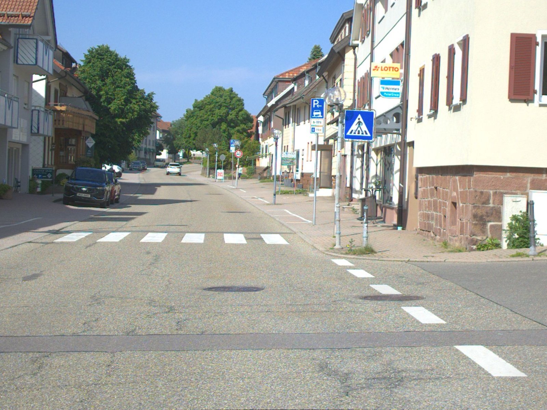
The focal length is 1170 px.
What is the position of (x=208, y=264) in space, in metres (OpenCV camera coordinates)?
(-1.12, 1.02, 20.17)

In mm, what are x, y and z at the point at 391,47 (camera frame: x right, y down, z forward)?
(4087, -5414, 40435)

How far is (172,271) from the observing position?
1855 centimetres

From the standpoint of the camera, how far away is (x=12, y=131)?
49861 millimetres

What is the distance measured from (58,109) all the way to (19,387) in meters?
52.6

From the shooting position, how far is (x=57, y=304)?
45.0 ft

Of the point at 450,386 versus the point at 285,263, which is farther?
the point at 285,263

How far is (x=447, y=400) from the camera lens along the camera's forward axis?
7.80m

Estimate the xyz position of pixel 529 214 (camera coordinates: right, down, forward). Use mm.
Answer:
(4854, 172, 22185)

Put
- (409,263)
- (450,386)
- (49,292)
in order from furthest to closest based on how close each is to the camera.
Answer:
(409,263) > (49,292) > (450,386)

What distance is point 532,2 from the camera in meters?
22.3

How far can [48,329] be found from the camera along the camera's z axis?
37.7 feet

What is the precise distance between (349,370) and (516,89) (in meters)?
14.2

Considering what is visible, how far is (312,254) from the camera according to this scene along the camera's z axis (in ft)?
76.2

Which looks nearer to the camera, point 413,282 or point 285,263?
point 413,282

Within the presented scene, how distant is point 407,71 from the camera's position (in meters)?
32.9

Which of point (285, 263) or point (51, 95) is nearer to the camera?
point (285, 263)

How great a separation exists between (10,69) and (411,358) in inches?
1681

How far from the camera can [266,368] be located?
9.17 metres

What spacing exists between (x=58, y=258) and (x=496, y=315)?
10.9 meters

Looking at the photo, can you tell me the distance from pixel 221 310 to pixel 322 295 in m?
1.97

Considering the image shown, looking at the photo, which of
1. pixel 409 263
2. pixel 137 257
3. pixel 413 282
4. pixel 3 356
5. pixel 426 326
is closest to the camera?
pixel 3 356

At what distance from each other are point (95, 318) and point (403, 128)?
22.6m
